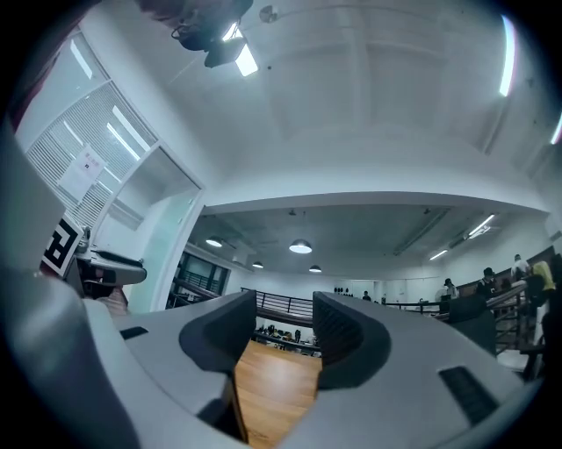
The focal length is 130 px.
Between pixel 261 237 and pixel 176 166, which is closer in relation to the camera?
pixel 176 166

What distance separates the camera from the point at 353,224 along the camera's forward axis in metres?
4.059

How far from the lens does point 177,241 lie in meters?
1.540

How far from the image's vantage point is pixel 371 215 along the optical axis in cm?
350.9

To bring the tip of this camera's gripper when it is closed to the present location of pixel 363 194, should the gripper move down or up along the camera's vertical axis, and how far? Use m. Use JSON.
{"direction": "up", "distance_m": 0.417}

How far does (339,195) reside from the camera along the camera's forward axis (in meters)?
1.384

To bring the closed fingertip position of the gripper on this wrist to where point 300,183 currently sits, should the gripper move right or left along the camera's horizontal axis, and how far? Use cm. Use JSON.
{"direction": "right", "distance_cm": 20.3}

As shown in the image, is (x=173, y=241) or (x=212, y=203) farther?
(x=212, y=203)

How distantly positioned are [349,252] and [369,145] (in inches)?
211.58

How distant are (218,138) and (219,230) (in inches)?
157.63

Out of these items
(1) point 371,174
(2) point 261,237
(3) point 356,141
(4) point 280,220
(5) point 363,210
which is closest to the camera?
(1) point 371,174

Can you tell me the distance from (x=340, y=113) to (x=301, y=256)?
20.355 feet

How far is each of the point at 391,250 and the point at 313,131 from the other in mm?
6116

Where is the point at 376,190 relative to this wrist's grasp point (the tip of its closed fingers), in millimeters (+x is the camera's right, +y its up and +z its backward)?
(982, 449, -1124)

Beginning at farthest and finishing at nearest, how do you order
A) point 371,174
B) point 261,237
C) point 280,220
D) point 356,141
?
point 261,237 > point 280,220 > point 356,141 > point 371,174

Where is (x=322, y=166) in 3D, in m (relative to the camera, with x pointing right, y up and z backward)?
(0.508, 0.833, -1.663)

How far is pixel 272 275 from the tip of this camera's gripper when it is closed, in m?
7.934

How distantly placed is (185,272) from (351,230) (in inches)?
286.55

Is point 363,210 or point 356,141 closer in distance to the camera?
point 356,141

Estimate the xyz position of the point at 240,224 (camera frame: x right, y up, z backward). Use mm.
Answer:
(-1857, 108, -5308)

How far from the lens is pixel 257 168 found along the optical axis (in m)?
2.124

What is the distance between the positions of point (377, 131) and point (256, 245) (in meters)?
6.431

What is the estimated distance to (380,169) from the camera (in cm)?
134.8

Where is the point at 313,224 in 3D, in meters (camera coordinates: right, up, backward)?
(0.980, 0.089, -4.443)

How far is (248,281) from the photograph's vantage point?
25.335ft

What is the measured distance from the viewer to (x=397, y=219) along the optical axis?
11.252 feet

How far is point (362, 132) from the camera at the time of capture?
182.1cm
